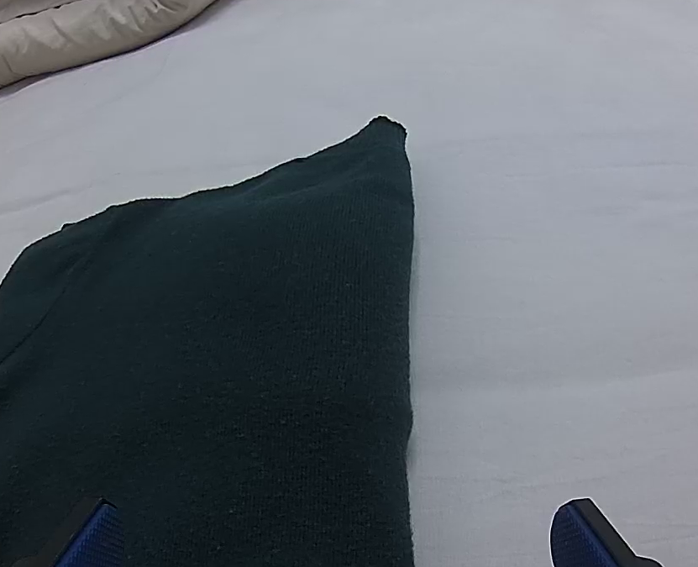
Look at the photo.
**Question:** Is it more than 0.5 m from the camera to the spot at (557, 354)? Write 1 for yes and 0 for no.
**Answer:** 0

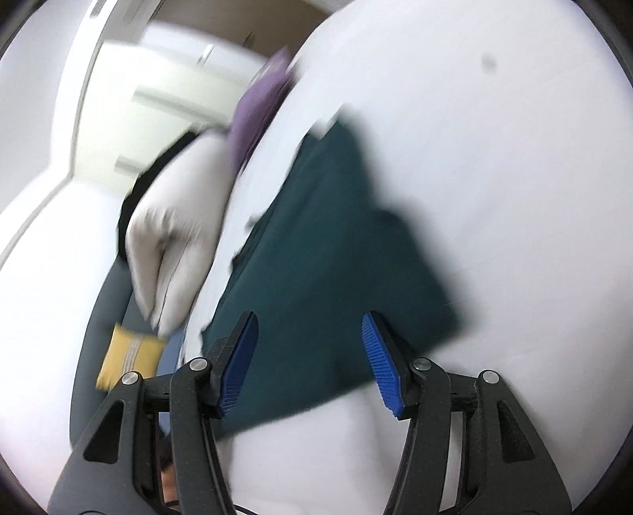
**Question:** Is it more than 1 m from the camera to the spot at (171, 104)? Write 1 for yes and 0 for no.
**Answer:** 1

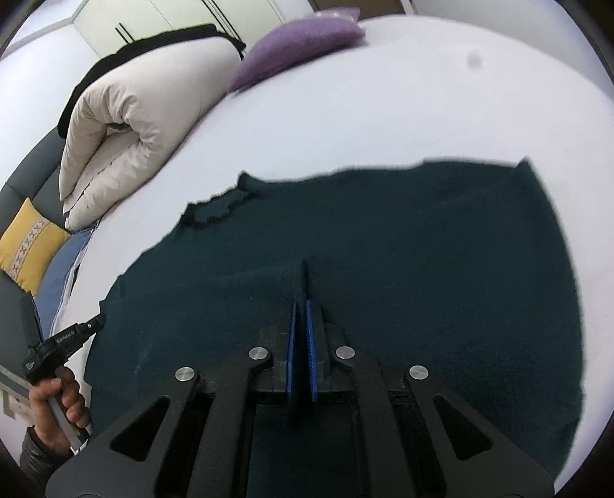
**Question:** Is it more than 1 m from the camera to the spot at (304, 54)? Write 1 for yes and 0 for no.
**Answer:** 0

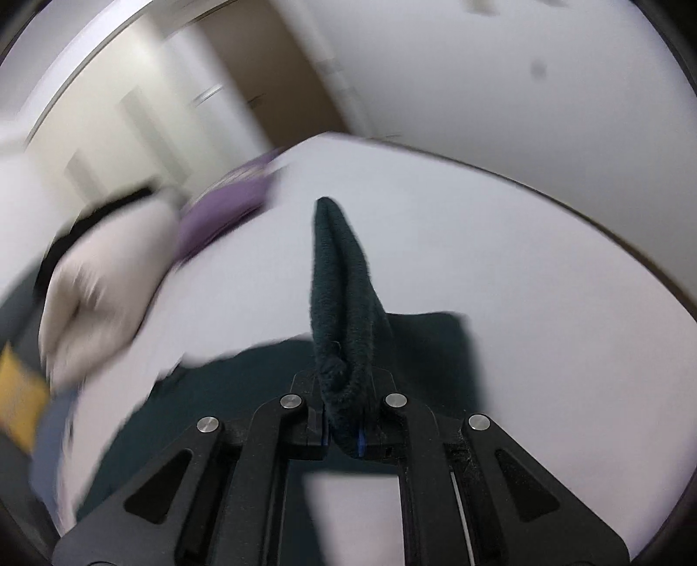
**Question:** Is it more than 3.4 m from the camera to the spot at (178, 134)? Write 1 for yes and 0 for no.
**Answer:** 0

